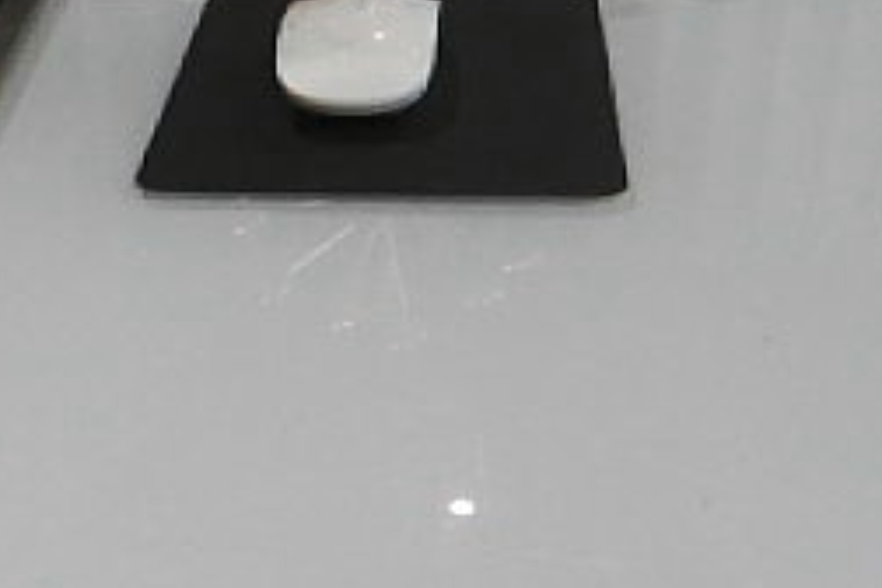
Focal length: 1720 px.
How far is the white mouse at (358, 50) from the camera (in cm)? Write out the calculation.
Physical size ≈ 5.7 cm
Edge pixels: (278, 50), (435, 50)
Size in the image = 435 − 278 = 157 px
Distance = focal length × physical size / size in the image = 1720 × 5.7 / 157 = 62.4 cm
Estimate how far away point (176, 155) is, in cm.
59.4
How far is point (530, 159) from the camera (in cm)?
58.3
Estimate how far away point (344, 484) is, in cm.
42.9
